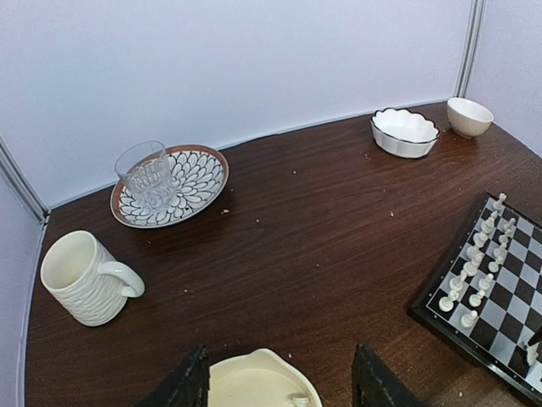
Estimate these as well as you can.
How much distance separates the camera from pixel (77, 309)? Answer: It's about 26.9 centimeters away.
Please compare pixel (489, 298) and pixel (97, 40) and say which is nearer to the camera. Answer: The closer one is pixel (489, 298).
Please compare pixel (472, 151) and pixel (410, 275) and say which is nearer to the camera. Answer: Closer: pixel (410, 275)
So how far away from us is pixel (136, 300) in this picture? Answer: Pixel (136, 300) sits about 32.9 centimeters away.
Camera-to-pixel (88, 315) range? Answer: It's about 27.9 centimeters away.
